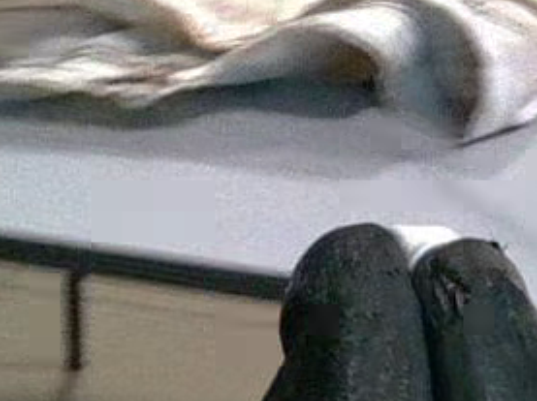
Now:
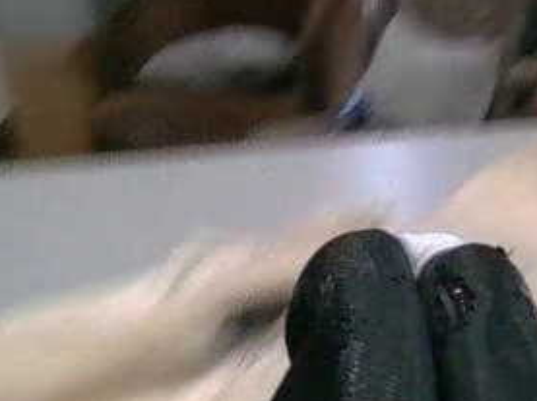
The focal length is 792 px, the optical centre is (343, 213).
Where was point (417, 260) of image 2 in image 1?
on the gripper
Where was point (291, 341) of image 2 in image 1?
on the gripper
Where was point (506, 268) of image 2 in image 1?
on the gripper
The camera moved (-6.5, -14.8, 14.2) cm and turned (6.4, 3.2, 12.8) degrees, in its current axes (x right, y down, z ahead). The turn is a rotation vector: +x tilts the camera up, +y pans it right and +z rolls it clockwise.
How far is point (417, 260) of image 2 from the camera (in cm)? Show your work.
In image 1: it moves with the camera, so can't triangulate
Depth ~ 9.6 cm
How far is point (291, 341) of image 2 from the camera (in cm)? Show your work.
In image 1: it moves with the camera, so can't triangulate
Depth ~ 8.4 cm
